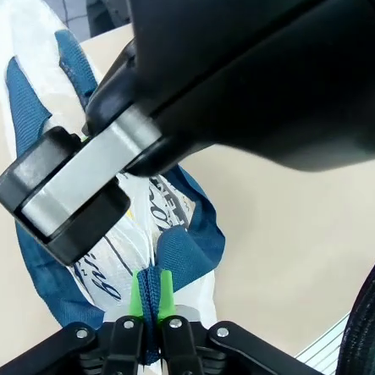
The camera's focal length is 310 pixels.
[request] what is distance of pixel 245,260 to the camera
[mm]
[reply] 439mm.
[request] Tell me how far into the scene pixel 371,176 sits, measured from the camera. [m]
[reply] 0.520m.
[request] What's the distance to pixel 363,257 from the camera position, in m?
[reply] 0.498m.
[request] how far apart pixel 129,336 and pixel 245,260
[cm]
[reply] 36.8cm.
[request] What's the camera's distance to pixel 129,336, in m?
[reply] 0.092m.
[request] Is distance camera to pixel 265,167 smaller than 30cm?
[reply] No.
